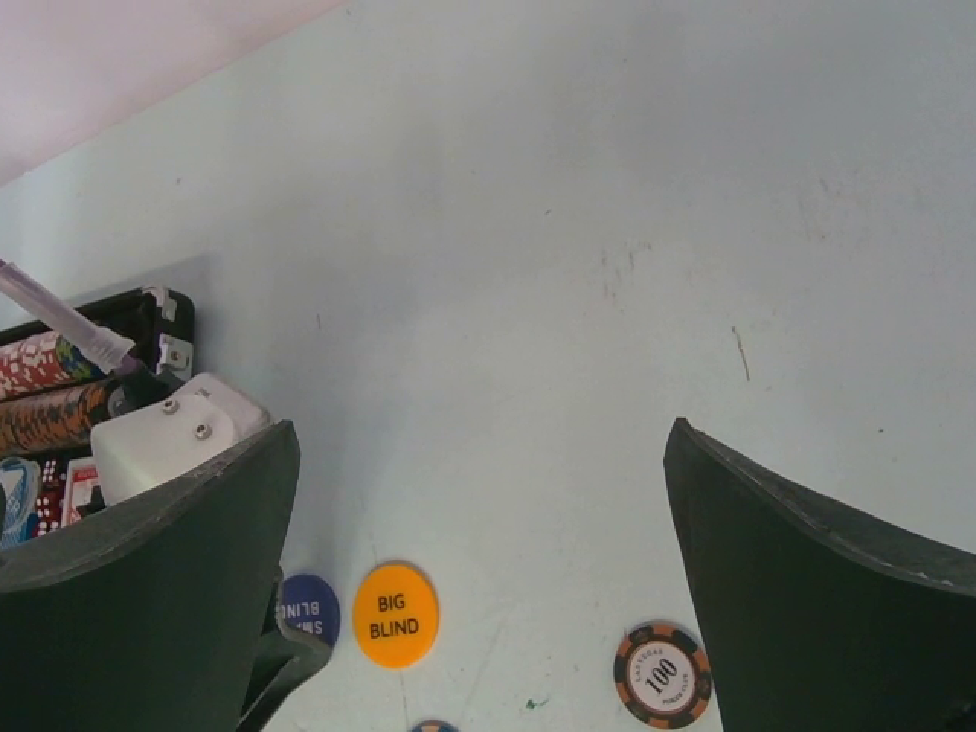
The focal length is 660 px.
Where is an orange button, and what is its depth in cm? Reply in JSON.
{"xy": [397, 609], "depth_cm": 32.6}
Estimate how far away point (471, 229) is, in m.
0.365
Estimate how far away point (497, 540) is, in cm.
31.5
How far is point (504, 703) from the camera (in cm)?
29.6
